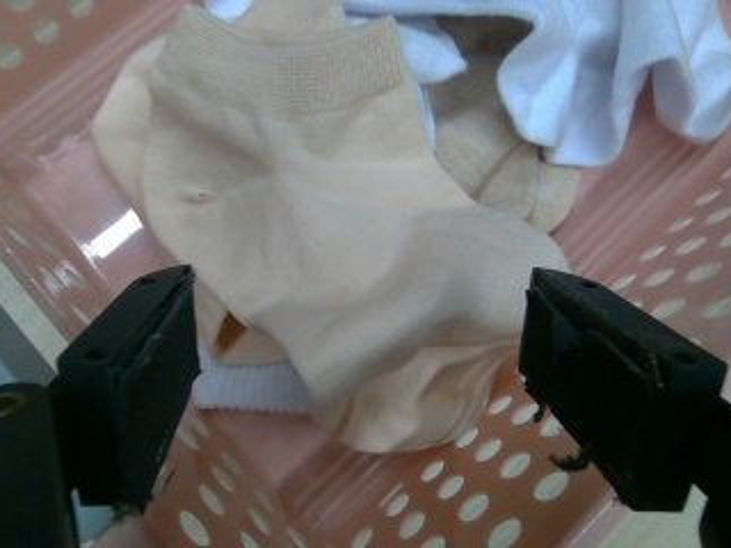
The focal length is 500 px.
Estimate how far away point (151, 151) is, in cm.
16.4
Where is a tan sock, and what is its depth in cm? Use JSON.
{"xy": [343, 245], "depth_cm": 13.5}
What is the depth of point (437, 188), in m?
0.150
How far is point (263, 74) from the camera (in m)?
0.142
